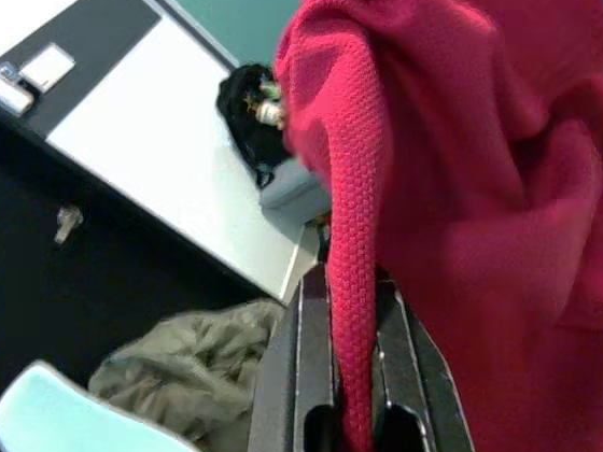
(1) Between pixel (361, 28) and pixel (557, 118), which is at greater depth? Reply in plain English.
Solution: Seen from the camera, of pixel (361, 28) and pixel (557, 118) the further one is pixel (557, 118).
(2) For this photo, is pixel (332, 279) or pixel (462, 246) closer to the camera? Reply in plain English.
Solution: Between pixel (462, 246) and pixel (332, 279), the nearer to the camera turns out to be pixel (332, 279).
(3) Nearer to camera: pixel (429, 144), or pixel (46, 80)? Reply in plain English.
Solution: Between pixel (429, 144) and pixel (46, 80), the one closer to the camera is pixel (429, 144).
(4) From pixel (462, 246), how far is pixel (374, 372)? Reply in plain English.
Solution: The distance from pixel (462, 246) to pixel (374, 372) is 5.2 centimeters.
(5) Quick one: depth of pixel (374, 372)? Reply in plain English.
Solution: Pixel (374, 372) is at a depth of 7.0 centimeters.
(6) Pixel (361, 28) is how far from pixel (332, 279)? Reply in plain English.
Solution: The direct distance between pixel (332, 279) and pixel (361, 28) works out to 5.5 centimeters.
